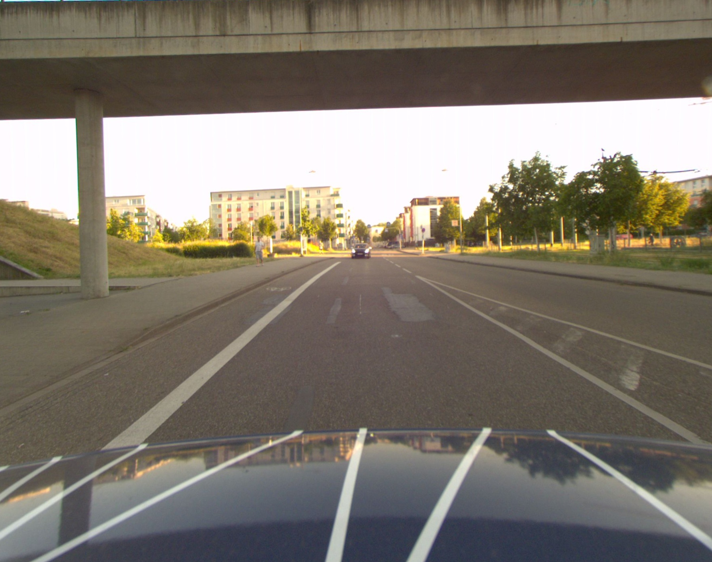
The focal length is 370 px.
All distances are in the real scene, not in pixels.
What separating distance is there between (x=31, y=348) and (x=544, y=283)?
14.1 metres

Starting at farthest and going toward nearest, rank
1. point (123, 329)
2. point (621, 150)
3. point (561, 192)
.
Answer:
point (561, 192) → point (621, 150) → point (123, 329)

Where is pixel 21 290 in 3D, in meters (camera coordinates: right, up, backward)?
(-10.25, -0.25, -11.59)

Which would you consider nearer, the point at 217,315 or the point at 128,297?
the point at 217,315

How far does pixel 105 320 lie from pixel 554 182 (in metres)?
27.4

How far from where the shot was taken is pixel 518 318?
298 inches

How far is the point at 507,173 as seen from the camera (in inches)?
1057

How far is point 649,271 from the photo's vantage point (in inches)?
581

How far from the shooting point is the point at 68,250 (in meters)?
20.1

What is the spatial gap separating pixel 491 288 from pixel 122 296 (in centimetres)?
1140

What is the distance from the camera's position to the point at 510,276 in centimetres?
1597

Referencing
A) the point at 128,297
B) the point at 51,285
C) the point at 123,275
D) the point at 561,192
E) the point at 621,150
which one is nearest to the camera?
the point at 128,297

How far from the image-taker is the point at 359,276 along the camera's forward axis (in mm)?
16888

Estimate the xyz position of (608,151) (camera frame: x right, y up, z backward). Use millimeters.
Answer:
(16656, 8552, -23020)

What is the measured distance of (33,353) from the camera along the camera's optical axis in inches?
226

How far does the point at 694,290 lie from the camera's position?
10.3 m

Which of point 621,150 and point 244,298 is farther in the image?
point 621,150

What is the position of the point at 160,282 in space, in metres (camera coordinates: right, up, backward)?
(-7.46, -0.01, -14.26)

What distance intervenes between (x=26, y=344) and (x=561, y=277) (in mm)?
16551

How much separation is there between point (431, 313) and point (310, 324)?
2743 millimetres

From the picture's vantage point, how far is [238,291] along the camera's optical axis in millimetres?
11630

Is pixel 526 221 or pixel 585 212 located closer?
pixel 585 212

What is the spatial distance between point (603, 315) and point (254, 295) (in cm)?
921
